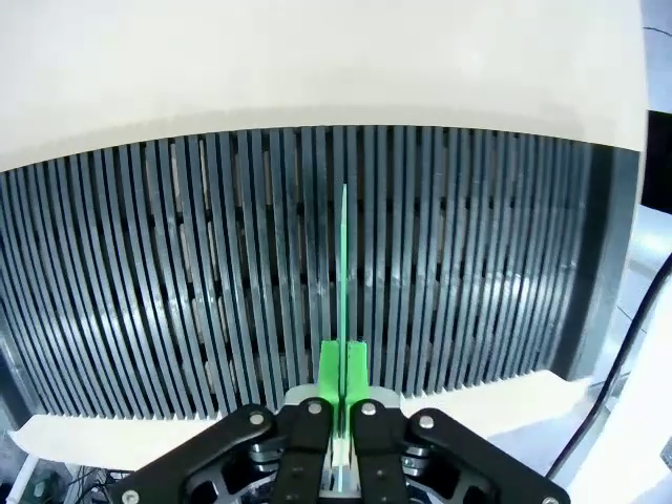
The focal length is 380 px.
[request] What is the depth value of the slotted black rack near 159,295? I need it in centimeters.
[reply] 19.4cm.
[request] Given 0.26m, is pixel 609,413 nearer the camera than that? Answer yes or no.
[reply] No.
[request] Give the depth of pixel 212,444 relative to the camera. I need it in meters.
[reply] 0.087m.
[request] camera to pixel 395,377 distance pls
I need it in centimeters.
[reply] 23.5cm.
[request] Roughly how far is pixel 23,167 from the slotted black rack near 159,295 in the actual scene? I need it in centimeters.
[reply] 11.5cm.
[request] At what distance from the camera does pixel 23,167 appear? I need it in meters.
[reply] 0.157m.
